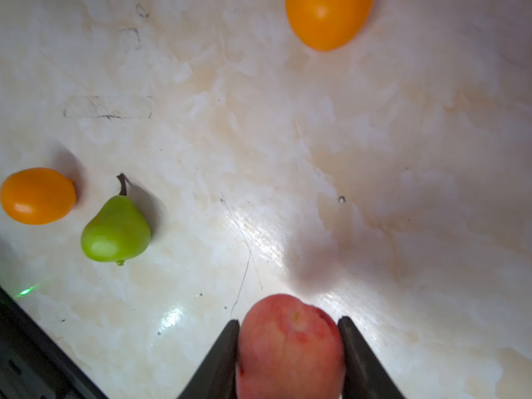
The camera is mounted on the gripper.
If the camera's near clipping plane were pushed steadily outward, which of the orange ball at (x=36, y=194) or the peach would get clipped first?
Answer: The peach
Which direction should the peach be nudged, right or left, to bring it sideways toward the orange ball in the picture?
Answer: Left
If this image were projected onto a see-through screen, is the orange ball on the left or right for viewers on the projector's side?
Answer: Left
To bring the camera into contact with one of the orange ball or the peach, which needs less travel?
Answer: The peach
